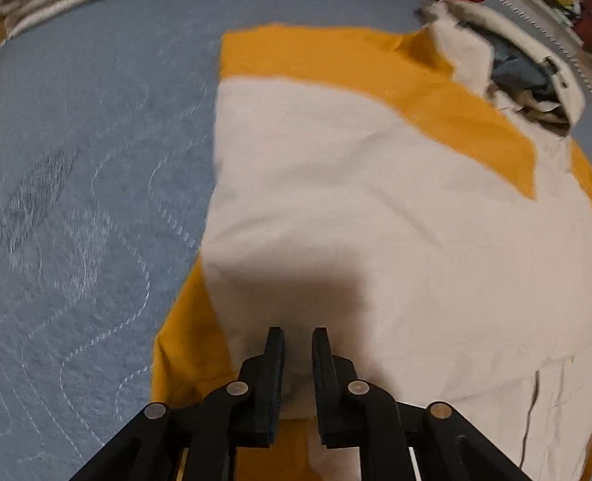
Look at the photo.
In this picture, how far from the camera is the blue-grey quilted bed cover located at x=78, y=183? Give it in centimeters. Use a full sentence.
The estimated depth of the blue-grey quilted bed cover located at x=78, y=183 from the camera is 15.8 centimetres.
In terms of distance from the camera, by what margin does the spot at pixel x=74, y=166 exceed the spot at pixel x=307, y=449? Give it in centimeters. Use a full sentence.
The depth of the spot at pixel x=74, y=166 exceeds that of the spot at pixel x=307, y=449 by 5.0 centimetres.
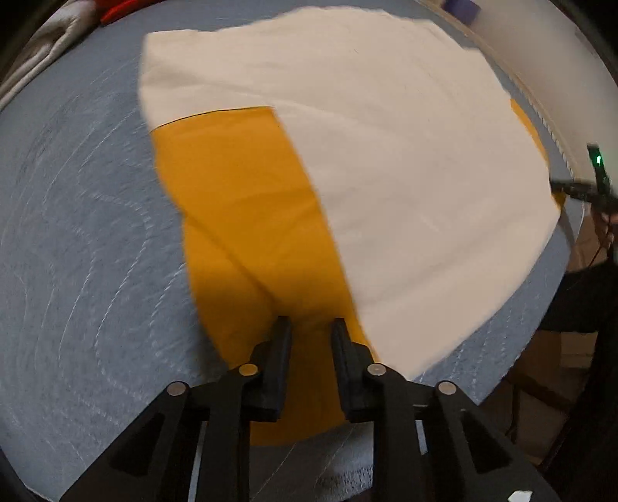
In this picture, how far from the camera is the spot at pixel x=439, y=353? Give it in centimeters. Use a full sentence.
The estimated depth of the spot at pixel x=439, y=353 from the camera is 12.2 centimetres.
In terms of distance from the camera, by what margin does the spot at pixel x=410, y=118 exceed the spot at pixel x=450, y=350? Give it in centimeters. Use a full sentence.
The depth of the spot at pixel x=410, y=118 exceeds that of the spot at pixel x=450, y=350 by 2.8 centimetres.
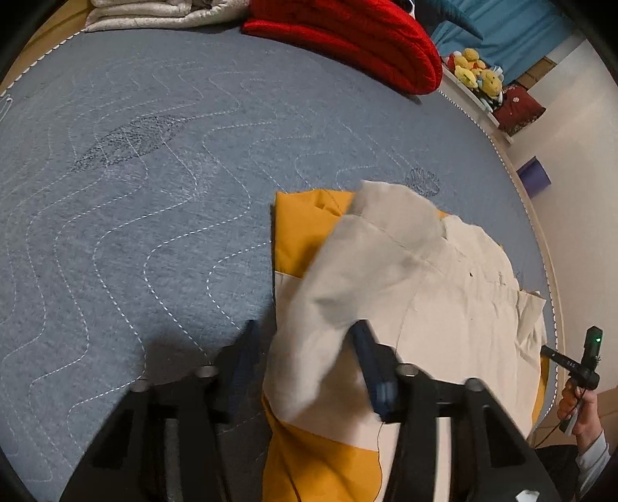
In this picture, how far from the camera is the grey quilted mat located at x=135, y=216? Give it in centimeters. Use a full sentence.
The estimated depth of the grey quilted mat located at x=135, y=216 from the camera is 15.2 centimetres.
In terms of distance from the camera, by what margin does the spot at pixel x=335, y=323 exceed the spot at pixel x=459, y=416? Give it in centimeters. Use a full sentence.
The depth of the spot at pixel x=335, y=323 exceeds that of the spot at pixel x=459, y=416 by 6.9 centimetres.
